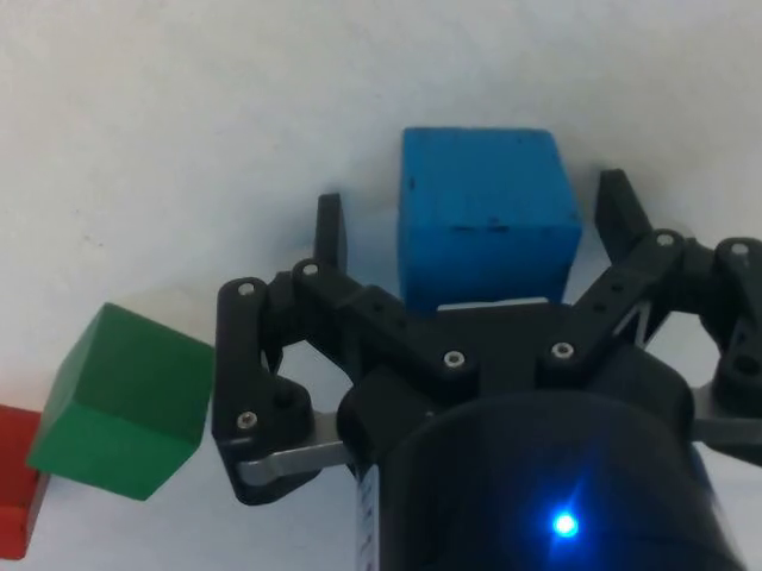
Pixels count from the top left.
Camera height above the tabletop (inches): 8.2
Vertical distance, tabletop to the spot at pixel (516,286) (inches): 2.1
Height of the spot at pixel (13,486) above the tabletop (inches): 1.5
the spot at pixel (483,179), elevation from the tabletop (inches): 1.2
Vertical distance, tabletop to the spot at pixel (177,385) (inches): 1.0
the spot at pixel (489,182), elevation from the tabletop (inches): 1.2
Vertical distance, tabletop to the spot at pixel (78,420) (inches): 2.0
